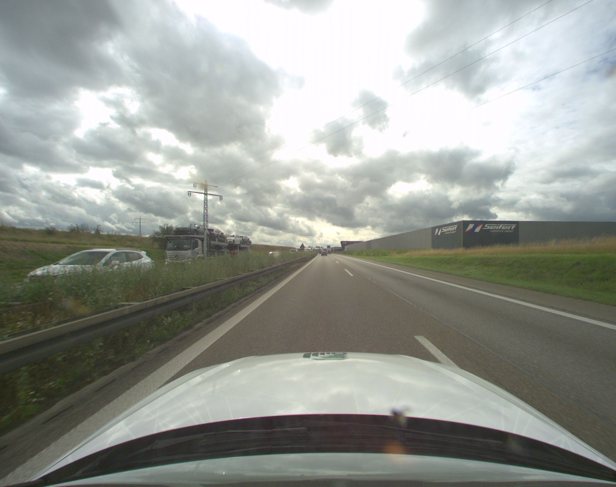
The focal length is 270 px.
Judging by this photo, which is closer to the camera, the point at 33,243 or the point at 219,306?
the point at 219,306

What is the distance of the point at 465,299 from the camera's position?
783 centimetres

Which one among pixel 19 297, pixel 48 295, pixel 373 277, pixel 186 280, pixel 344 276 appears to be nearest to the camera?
pixel 19 297

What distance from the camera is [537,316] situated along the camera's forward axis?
5.78 m

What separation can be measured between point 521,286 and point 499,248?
12.1 metres

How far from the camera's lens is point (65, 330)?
3135mm

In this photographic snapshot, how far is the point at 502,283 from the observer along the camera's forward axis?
11.7 m

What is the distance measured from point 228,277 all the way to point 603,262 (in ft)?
48.1

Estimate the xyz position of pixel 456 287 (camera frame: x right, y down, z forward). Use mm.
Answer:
(5952, 1733, 10521)

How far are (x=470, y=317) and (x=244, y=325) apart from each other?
194 inches

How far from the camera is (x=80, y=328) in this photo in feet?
10.7

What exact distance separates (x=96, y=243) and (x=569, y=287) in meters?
36.6

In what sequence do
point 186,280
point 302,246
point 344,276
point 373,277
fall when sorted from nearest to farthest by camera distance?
1. point 186,280
2. point 373,277
3. point 344,276
4. point 302,246

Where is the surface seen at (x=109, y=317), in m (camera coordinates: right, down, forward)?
(-2.66, 0.98, 3.78)

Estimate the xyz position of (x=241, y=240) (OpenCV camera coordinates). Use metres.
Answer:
(-8.99, -0.41, 37.84)

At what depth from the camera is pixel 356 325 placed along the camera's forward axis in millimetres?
5447

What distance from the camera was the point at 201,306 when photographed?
6793 mm

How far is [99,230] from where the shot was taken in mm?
35750

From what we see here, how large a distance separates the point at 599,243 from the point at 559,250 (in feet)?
7.54

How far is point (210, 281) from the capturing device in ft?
24.5

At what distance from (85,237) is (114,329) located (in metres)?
36.2

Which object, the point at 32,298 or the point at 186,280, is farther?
the point at 186,280

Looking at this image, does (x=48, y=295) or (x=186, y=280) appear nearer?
(x=48, y=295)
